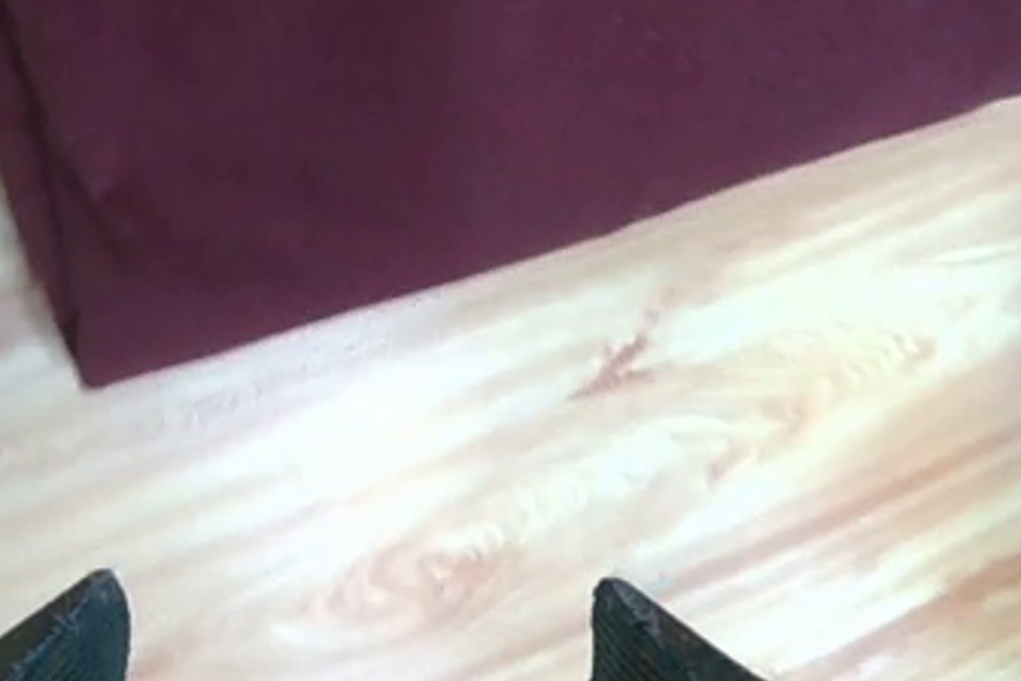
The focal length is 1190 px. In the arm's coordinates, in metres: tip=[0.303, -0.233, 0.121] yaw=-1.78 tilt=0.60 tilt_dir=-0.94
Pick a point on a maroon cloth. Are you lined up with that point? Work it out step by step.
Maroon cloth: pixel (338, 4)
Going straight down, the gripper lands at: (148, 350)
Error right in the image ≈ 0.041 m
Error up in the image ≈ 0.063 m
Image right, in the arm's axes = (cos(yaw), sin(yaw)) = (cos(-1.78), sin(-1.78)) = (-0.208, -0.978)
Image up, in the arm's axes = (-sin(yaw), cos(yaw)) = (0.978, -0.208)
Move = error right * image right + error up * image up = 0.041 * (-0.208, -0.978) + 0.063 * (0.978, -0.208) = (0.053, -0.053) m
Target = tip + move = (0.303, -0.233) + (0.053, -0.053) = (0.356, -0.286) m
Distance to move = sqrt(0.053^2 + (-0.053)^2) = 0.075 m
Lined up (within 0.02 m)? 0.075 >= 0.02, so no
